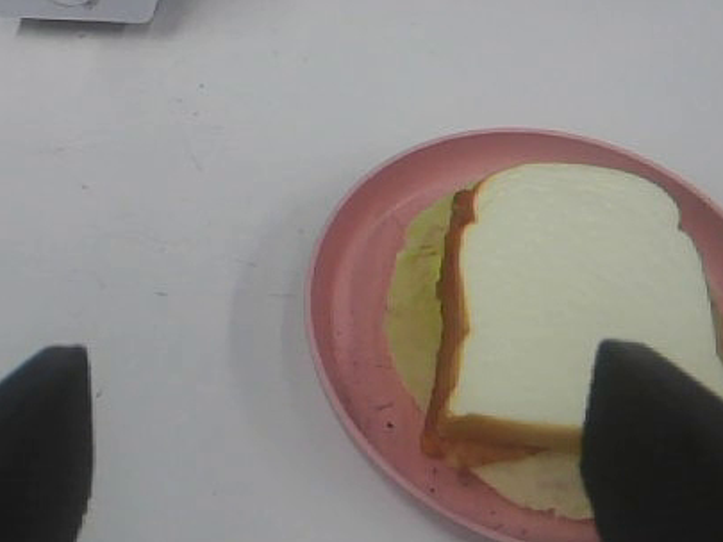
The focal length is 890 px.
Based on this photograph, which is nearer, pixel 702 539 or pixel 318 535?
pixel 702 539

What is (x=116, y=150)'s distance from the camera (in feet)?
1.561

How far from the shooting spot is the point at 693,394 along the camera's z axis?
10.3cm

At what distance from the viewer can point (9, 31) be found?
531 millimetres

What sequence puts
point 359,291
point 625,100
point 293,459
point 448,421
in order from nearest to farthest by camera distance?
point 448,421 < point 293,459 < point 359,291 < point 625,100

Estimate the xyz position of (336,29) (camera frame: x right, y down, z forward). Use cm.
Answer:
(-1.5, -14.9, 53.8)

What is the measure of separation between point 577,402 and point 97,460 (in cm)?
19.4

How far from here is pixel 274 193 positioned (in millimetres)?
461

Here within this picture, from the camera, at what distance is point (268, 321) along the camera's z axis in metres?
0.417

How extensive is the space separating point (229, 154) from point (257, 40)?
96mm

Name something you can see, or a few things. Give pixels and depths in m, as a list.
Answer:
- round pink plate [350, 320]: 0.411 m
- white-bread sandwich [561, 307]: 0.363 m

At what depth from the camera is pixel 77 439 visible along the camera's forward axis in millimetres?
113

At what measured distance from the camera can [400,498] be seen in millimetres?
371

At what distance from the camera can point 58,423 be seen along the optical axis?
0.344 feet

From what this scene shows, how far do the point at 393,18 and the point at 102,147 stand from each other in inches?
7.78

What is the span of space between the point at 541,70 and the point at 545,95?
2.2 centimetres

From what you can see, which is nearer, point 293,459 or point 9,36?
point 293,459

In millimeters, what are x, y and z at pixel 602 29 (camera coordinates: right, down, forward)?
(149, -150, 545)
